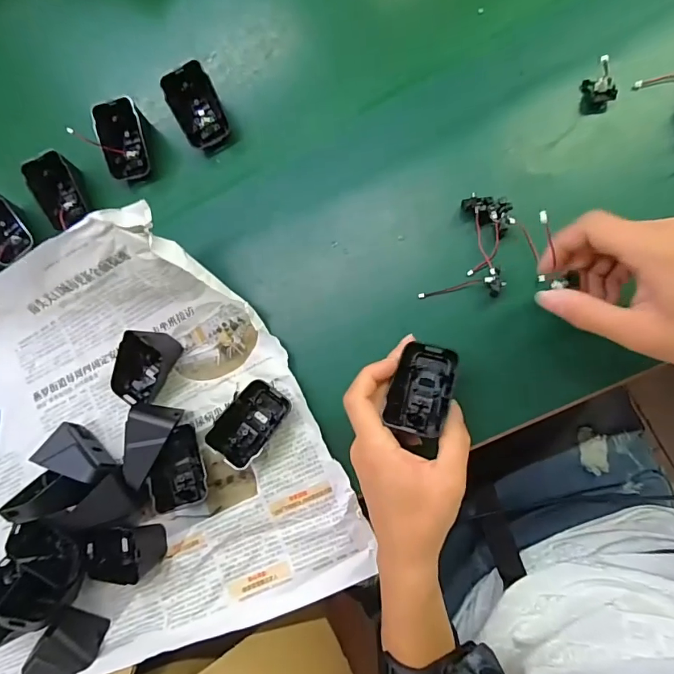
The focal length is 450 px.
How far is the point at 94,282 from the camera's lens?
1.259 ft

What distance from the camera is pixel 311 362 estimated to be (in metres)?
0.40

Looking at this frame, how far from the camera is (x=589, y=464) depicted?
45.3 centimetres

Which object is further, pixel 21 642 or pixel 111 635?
pixel 21 642

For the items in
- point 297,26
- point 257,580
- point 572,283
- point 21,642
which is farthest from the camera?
point 297,26

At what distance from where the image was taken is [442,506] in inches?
11.56

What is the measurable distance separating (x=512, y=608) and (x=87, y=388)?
16.91 inches

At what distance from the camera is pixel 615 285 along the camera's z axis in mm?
316

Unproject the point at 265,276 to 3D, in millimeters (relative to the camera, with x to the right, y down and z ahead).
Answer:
(-63, -53, 393)

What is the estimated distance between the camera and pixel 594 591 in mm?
379

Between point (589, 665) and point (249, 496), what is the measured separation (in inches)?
11.29

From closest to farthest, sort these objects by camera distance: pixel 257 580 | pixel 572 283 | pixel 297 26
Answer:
pixel 572 283, pixel 257 580, pixel 297 26

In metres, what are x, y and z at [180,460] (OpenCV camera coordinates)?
(-0.141, 0.111, 0.395)

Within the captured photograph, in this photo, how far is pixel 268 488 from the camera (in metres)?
0.38

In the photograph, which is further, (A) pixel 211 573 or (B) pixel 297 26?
(B) pixel 297 26

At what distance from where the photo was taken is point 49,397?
1.396 ft

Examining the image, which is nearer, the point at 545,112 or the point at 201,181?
the point at 545,112

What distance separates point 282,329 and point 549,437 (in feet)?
0.97

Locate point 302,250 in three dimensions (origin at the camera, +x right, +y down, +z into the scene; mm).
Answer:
(-31, -76, 393)

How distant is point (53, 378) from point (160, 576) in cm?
21.3

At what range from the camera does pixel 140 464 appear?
36.3cm

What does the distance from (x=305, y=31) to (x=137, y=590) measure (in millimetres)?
929

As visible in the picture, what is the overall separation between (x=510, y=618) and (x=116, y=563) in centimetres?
34.7
